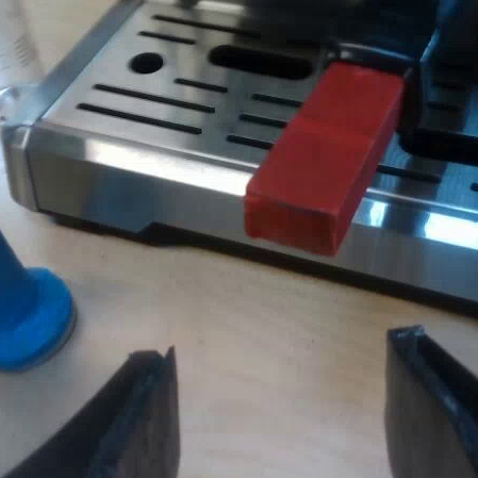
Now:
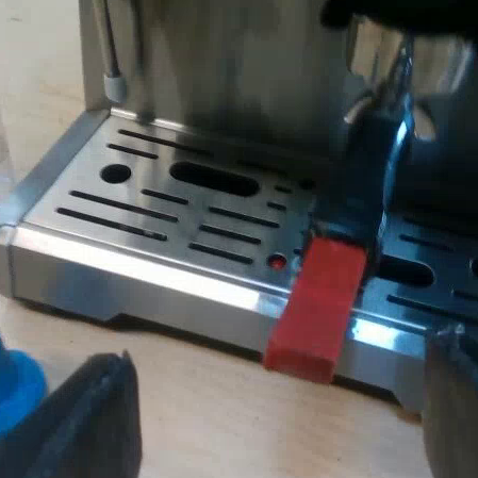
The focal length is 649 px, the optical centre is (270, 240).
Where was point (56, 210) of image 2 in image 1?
[78, 106]
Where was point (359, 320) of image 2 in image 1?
[431, 214]
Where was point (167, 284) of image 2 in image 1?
[200, 184]
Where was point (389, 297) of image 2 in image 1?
[474, 186]
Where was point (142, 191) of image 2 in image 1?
[175, 80]
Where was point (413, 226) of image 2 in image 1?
out of view
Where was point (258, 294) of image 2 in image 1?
hidden
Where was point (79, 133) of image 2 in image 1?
[108, 24]
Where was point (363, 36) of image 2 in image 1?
out of view
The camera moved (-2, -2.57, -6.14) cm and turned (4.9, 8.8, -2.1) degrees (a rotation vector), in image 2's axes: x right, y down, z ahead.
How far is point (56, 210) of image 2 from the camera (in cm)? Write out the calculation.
In image 1: (78, 106)
Lens distortion: small
Corrected for the turn = (78, 106) rotated by (-4.9, -8.8, 2.1) degrees = (-28, 148)
Parallax in x = -28 − 56 = -84 px
Pixels from centre = -28 − 270 = -298 px
Depth = (focal length × move right − pixels from centre × move ahead) ÷ parallax = (649 × (-2) − (-298) × (-6.14)) ÷ (-84) = (-1298 − 1829.72) ÷ (-84) = -3127.72 ÷ (-84) = 37.2 cm
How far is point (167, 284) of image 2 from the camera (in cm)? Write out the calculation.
In image 1: (200, 184)
Lens distortion: small
Corrected for the turn = (200, 184) rotated by (-4.9, -8.8, 2.1) degrees = (98, 234)
Parallax in x = 98 − 167 = -69 px
Pixels from centre = 98 − 270 = -172 px
Depth = (focal length × move right − pixels from centre × move ahead) ÷ parallax = (649 × (-2) − (-172) × (-6.14)) ÷ (-69) = (-1298 − 1056.08) ÷ (-69) = -2354.08 ÷ (-69) = 34.1 cm
